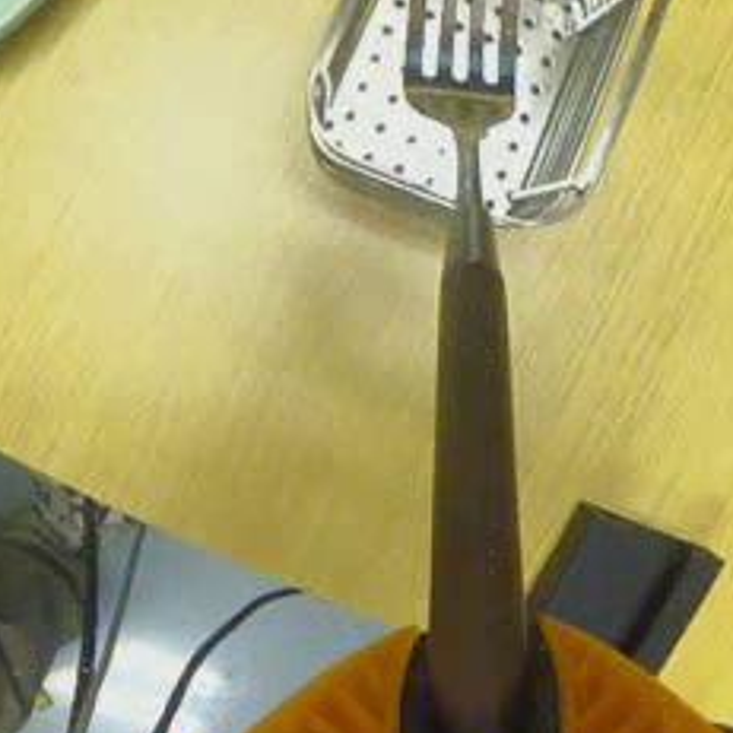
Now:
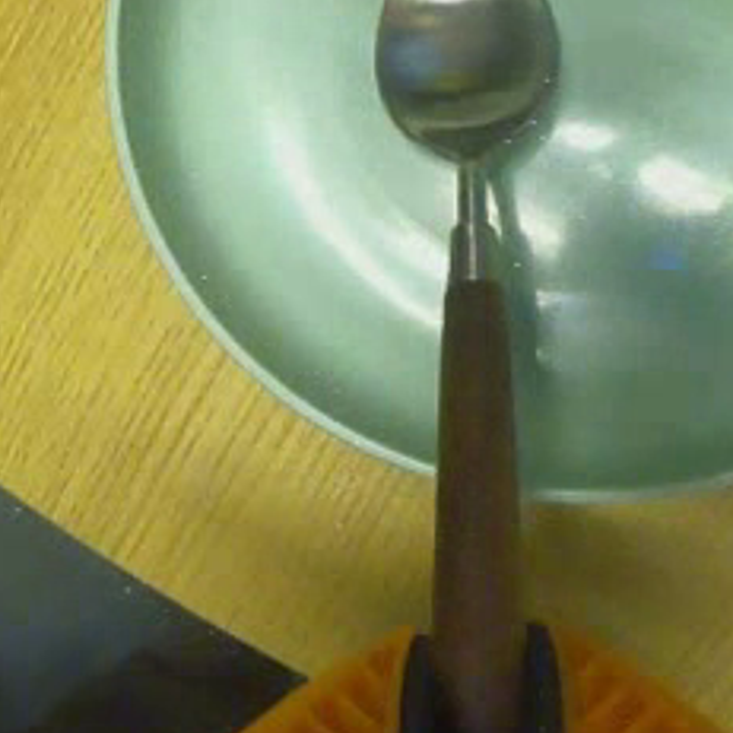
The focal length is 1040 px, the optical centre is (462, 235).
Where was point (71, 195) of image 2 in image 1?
out of view
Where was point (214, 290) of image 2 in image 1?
out of view
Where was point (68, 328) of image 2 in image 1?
out of view
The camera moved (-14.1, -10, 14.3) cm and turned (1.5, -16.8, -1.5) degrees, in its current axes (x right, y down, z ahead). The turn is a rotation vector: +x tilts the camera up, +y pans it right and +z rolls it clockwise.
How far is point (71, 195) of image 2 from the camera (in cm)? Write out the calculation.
Match in image 1: out of view, so can't triangulate
Depth ≈ 24.4 cm
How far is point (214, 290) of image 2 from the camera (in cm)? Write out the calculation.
Match in image 1: out of view, so can't triangulate
Depth ≈ 21.2 cm
